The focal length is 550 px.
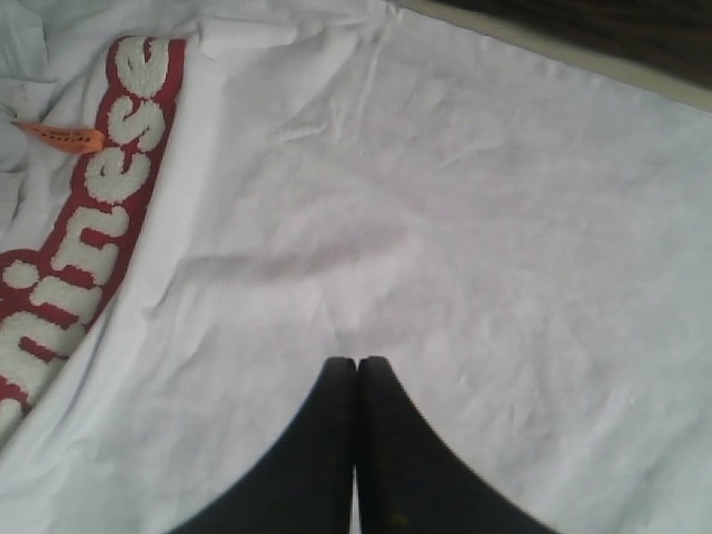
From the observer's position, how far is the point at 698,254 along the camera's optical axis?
25.6 cm

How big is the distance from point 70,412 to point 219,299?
9.6 cm

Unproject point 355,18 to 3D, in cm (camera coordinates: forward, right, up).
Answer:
(33.3, 0.1, 13.7)

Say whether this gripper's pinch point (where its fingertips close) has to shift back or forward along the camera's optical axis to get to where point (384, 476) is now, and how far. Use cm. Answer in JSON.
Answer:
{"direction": "back", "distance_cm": 4.7}

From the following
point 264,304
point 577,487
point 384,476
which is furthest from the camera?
point 264,304

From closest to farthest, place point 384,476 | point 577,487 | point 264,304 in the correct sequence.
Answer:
1. point 384,476
2. point 577,487
3. point 264,304

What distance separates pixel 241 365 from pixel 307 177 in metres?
0.110

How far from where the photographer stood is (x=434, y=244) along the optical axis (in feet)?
0.942

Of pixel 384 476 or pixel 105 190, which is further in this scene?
pixel 105 190

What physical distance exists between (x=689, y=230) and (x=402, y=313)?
14.0 cm

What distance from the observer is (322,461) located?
0.077 metres

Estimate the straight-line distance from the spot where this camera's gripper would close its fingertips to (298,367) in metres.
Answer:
0.173

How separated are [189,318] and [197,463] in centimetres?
7.6

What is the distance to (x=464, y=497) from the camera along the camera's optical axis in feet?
0.223

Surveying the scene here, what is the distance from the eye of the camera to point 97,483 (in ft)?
0.937

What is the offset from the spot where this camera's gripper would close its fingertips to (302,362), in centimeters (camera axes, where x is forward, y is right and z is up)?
(16.8, -2.9, -2.8)

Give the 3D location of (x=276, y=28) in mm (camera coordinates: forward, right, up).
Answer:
(346, -49, 135)

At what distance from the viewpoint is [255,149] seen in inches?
12.89

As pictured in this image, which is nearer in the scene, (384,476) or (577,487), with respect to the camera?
(384,476)

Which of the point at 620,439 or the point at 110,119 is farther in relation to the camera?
the point at 110,119

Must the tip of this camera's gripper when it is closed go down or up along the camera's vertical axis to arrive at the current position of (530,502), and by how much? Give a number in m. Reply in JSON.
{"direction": "down", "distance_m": 0.083}

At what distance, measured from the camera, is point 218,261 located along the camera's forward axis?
314 millimetres

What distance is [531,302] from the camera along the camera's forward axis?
0.269 meters

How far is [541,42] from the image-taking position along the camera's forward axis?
30.0 cm

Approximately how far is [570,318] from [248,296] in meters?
0.167

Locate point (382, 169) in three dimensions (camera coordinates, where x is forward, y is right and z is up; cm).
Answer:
(30.5, 1.6, 4.2)

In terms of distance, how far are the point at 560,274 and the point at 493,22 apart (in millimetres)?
146
